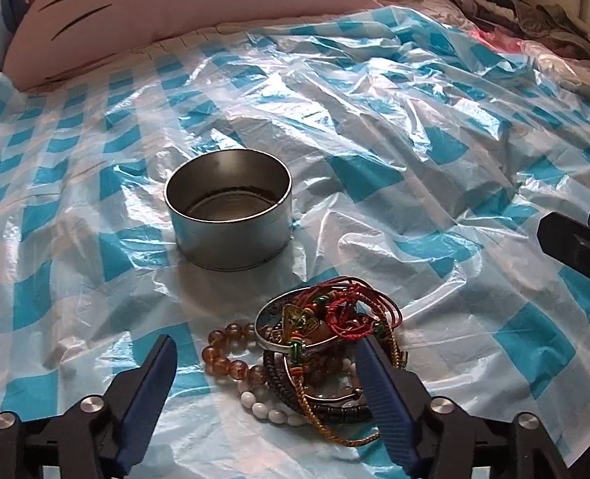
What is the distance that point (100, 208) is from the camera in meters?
0.28

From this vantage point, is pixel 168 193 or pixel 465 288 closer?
pixel 465 288

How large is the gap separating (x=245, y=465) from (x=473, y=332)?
0.511 feet

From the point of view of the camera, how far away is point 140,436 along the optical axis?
6.7 cm

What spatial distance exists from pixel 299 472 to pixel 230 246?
0.499ft

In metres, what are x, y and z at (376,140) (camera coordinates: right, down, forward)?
(0.087, -0.104, 0.323)

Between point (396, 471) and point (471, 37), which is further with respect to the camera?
point (471, 37)

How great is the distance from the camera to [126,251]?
23.6cm

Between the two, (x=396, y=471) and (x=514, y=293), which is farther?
(x=514, y=293)

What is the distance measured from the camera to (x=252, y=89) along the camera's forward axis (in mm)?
458

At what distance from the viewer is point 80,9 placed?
0.53 m

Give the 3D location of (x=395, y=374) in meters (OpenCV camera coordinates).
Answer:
(0.031, 0.040, 0.089)

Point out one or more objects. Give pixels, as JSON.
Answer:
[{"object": "round open metal tin", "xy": [229, 218]}, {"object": "metal bangle", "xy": [308, 362]}]

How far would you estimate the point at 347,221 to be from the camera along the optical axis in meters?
0.27

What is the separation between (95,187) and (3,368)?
0.21 meters

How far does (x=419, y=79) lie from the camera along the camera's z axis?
47.8cm

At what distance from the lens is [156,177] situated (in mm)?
310

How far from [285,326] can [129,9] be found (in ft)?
2.91
